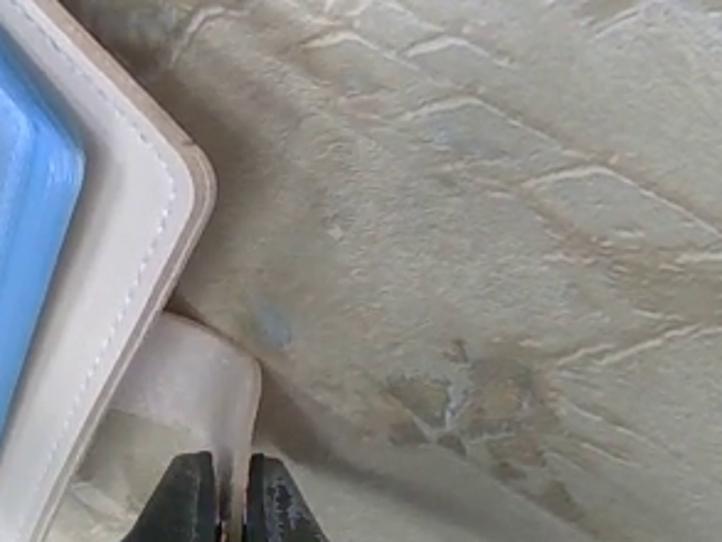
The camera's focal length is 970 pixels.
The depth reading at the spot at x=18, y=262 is 117 mm.
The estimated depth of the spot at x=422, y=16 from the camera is 113 mm.
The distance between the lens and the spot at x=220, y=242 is 140 mm.
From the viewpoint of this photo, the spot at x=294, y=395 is 147 mm away.
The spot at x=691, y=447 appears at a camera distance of 123 mm.
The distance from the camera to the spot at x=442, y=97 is 116 mm.
